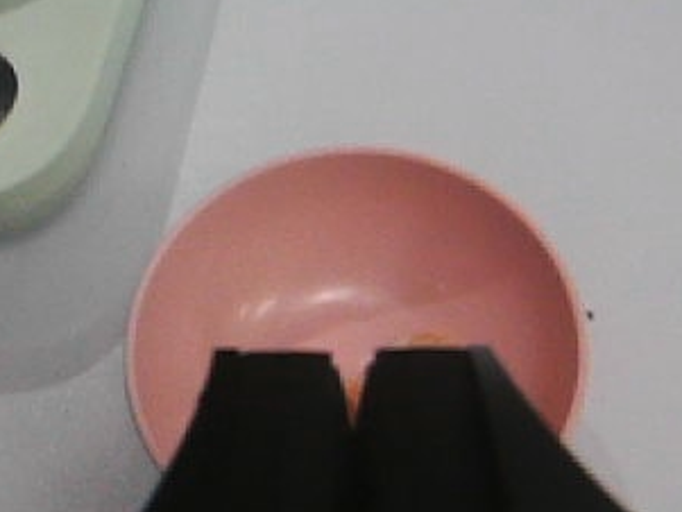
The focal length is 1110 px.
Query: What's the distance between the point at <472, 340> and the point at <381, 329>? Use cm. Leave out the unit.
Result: 3.1
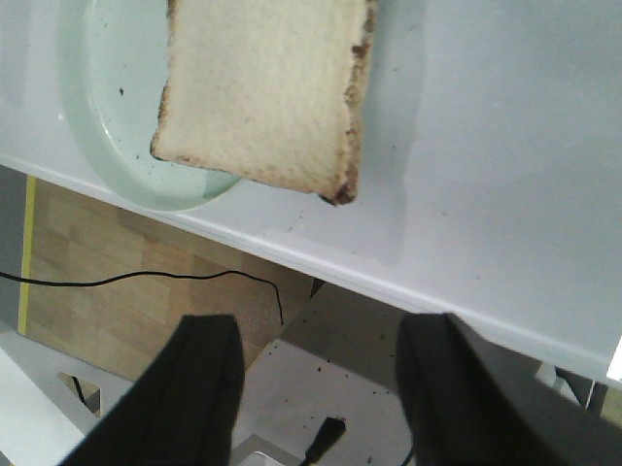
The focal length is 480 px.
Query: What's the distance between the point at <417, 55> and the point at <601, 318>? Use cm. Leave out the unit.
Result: 12.9
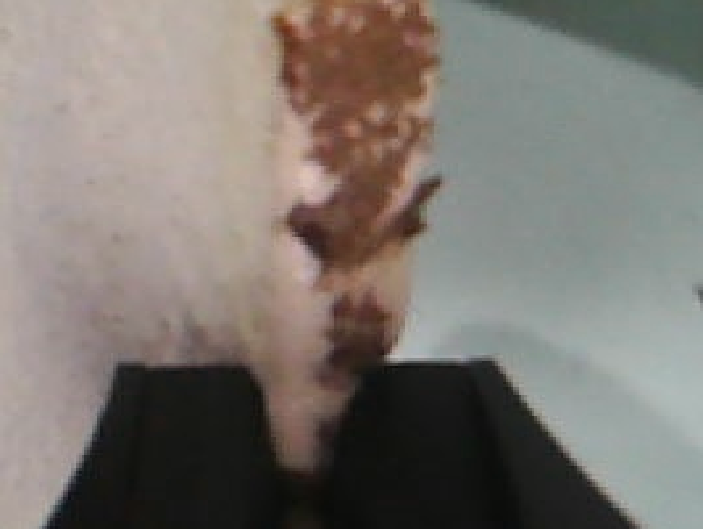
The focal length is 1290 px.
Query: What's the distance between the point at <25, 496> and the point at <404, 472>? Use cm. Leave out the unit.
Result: 6.9
